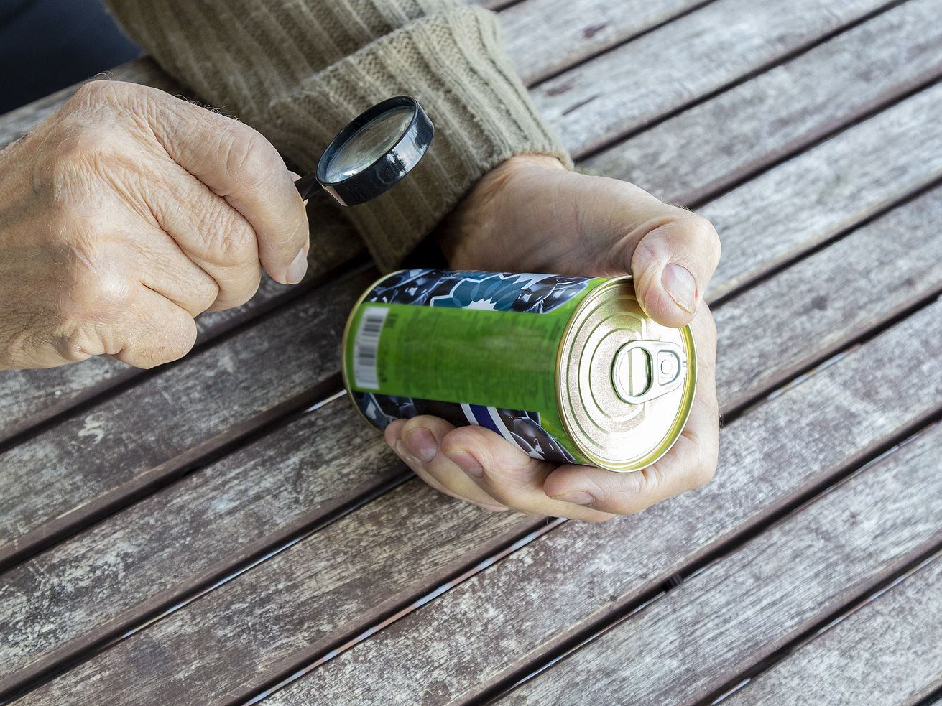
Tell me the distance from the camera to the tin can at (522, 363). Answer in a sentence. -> The z-distance from the camera to the tin can at (522, 363) is 465 millimetres.
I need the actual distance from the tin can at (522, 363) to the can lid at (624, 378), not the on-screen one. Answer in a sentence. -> Measured in 3D, the distance from the tin can at (522, 363) to the can lid at (624, 378) is 39 millimetres.
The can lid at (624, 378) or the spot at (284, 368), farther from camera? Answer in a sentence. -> Ranking the can lid at (624, 378) and the spot at (284, 368) by depth, the farther comes out as the spot at (284, 368).
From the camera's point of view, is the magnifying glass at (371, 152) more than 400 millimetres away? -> yes
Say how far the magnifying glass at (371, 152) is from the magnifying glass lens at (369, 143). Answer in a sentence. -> Taking depth into account, the magnifying glass at (371, 152) and the magnifying glass lens at (369, 143) are 10 millimetres apart.
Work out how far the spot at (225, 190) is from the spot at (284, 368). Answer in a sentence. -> The Euclidean distance from the spot at (225, 190) to the spot at (284, 368) measures 150 millimetres.
